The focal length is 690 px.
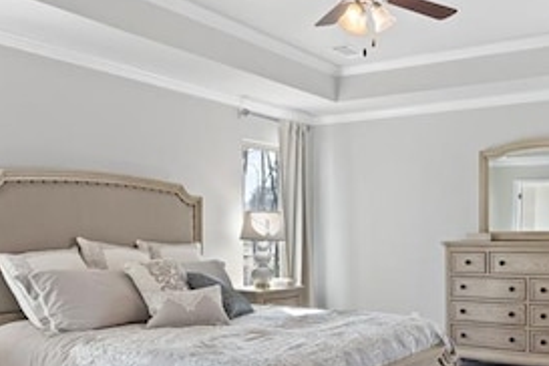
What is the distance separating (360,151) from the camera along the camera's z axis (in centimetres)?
696

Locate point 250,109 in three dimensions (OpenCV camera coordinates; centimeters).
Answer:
(-22, -66, 636)

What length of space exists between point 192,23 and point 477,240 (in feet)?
10.0

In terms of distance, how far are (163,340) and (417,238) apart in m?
3.89

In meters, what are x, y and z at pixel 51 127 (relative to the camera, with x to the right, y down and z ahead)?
(-1.47, -0.35, 4.60)

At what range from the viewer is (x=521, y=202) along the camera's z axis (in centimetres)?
600

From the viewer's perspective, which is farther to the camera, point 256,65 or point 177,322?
point 256,65

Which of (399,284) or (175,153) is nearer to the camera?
(175,153)

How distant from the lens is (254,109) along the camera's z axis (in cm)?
642

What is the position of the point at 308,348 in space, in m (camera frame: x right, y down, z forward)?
(0.15, 0.75, 3.04)

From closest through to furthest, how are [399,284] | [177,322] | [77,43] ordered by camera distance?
[177,322], [77,43], [399,284]

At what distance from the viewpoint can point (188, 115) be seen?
572 centimetres

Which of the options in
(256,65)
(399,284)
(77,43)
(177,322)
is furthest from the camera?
(399,284)

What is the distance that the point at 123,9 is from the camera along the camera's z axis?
435 cm

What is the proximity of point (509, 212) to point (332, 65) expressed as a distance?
2057mm

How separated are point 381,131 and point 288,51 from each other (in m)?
1.53

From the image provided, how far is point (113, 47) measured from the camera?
464 centimetres

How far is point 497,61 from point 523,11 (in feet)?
2.92

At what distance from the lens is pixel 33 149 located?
4.47m

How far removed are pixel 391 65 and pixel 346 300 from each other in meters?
2.39

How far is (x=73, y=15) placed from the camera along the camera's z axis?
401 centimetres

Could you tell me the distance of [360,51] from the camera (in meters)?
5.83
